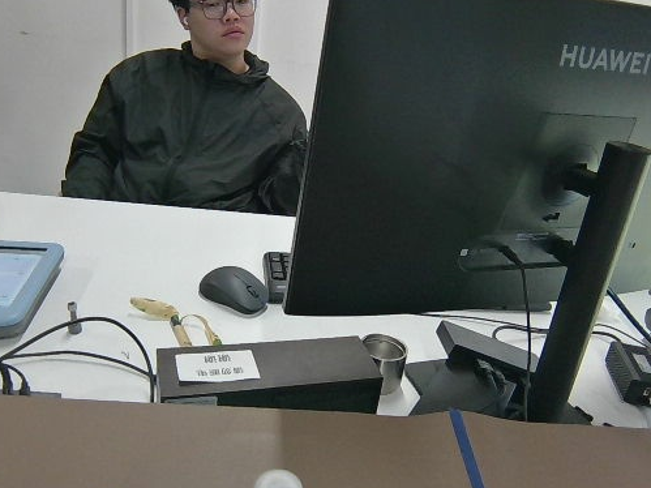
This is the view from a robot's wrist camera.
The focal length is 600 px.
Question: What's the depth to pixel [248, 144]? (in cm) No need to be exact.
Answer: 144 cm

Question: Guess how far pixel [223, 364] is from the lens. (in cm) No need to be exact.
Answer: 61 cm

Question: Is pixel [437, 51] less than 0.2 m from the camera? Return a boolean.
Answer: False

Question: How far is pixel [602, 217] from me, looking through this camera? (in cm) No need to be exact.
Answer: 54 cm

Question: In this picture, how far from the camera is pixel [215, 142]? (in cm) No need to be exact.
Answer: 142 cm

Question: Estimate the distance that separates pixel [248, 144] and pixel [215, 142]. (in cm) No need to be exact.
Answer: 8 cm

